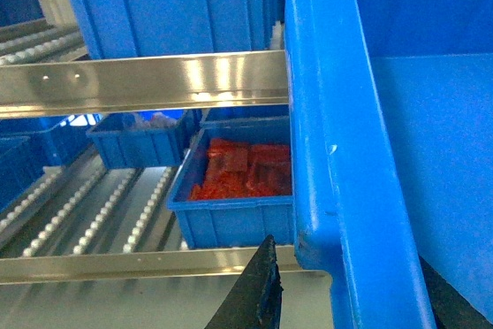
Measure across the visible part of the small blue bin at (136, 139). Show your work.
Actual size ≈ 33.9 cm
Endpoints: (93, 142), (189, 137)
Size in the image = sqrt((189 - 93)^2 + (142 - 137)^2) = 96 px
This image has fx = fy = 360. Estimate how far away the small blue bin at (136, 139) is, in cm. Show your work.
Distance = focal length * actual size / size in the image = 360 * 33.9 / 96 = 127.1 cm
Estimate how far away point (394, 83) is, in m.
0.298
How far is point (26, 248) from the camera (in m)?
1.066
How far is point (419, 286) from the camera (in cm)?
6.7
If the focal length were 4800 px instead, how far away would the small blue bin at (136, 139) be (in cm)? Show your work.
Distance = focal length * actual size / size in the image = 4800 * 33.9 / 96 = 1695.0 cm
